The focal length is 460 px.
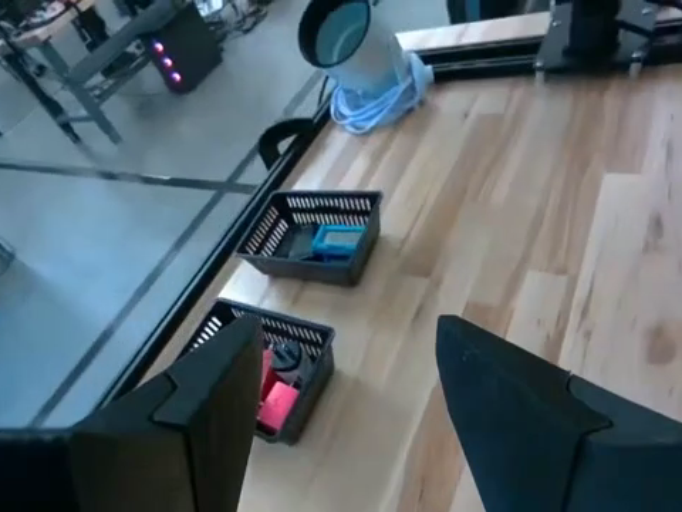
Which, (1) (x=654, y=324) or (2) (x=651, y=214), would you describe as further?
(2) (x=651, y=214)

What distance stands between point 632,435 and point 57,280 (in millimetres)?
2811

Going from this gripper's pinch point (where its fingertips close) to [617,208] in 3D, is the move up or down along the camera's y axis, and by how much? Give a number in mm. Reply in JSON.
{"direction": "up", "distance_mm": 67}

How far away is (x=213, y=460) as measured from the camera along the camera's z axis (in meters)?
0.069

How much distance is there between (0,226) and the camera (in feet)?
10.014

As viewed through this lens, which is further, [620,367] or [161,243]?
[161,243]

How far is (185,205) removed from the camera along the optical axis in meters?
2.444

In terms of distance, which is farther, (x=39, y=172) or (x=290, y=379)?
(x=39, y=172)

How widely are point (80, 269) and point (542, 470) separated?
271.6 centimetres

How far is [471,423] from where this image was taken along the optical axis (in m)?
0.087

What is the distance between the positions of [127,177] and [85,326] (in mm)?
1251

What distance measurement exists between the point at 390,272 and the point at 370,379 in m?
0.129

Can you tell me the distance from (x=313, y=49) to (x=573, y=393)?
0.656 meters

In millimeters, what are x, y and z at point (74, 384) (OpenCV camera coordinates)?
(-1105, 534, 1806)

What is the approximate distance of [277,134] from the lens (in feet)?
2.437

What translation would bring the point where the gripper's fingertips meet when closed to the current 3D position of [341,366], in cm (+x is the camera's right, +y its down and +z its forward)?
(-0.1, 8.9, 34.7)

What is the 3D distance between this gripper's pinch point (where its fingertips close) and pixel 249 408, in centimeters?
2.9

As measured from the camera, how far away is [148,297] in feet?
6.648

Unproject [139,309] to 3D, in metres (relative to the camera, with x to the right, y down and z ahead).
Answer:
(-0.903, 0.239, 1.991)

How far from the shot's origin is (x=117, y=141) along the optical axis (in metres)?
3.354

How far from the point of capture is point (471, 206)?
0.542 meters

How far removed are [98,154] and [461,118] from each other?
3355 mm

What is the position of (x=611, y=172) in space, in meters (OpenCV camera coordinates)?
(0.284, -0.087, 0.508)

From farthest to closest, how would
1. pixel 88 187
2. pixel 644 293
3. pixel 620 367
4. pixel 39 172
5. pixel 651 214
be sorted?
pixel 39 172
pixel 88 187
pixel 651 214
pixel 644 293
pixel 620 367

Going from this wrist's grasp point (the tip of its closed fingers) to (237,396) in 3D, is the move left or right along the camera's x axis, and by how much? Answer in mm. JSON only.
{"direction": "left", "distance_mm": 19}

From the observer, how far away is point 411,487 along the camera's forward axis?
14.32 inches

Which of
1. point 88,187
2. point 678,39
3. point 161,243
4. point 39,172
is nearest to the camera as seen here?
point 678,39
